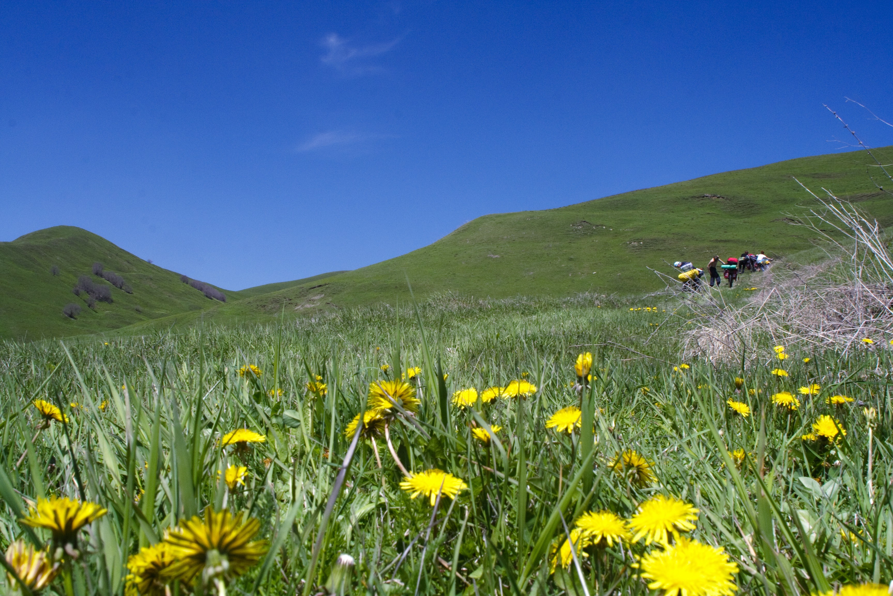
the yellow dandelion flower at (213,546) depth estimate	0.25 m.
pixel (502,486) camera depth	0.28 m.
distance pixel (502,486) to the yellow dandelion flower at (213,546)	0.13 m.
